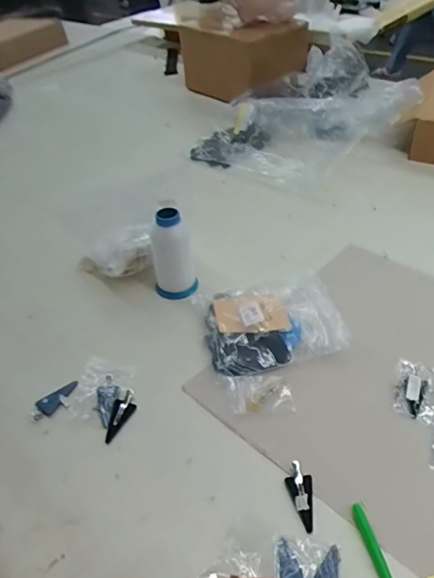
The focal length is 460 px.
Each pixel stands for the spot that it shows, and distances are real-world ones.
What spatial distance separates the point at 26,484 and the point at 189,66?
1.062 metres

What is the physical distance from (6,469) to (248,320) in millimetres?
310

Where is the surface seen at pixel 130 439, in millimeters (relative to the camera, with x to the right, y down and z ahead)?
(-91, 158, 484)

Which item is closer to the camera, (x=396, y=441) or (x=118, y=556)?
(x=118, y=556)

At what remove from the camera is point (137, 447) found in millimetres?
476

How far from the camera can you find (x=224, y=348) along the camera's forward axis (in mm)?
550

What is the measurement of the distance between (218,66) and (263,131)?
268 mm

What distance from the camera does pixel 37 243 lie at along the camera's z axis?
0.855m

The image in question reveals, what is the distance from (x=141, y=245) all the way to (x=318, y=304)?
0.262 m

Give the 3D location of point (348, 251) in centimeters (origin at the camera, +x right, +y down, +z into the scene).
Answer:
(19.9, -5.7, 69.3)

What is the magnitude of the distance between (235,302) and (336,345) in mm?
140

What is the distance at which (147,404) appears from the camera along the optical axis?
1.695ft

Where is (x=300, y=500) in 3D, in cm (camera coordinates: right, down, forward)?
(7.6, 19.3, 41.8)

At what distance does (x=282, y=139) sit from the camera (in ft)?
3.236

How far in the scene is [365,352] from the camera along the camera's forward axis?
53.5 centimetres

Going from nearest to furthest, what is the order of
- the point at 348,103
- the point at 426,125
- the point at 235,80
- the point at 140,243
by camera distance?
the point at 140,243 → the point at 426,125 → the point at 348,103 → the point at 235,80

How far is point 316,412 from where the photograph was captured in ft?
1.622

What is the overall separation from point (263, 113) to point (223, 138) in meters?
0.122

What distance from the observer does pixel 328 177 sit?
32.58 inches

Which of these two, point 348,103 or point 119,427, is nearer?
point 119,427

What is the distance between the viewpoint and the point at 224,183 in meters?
0.890

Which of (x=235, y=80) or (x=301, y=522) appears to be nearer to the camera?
(x=301, y=522)

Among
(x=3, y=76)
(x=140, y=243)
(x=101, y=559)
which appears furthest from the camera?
(x=3, y=76)
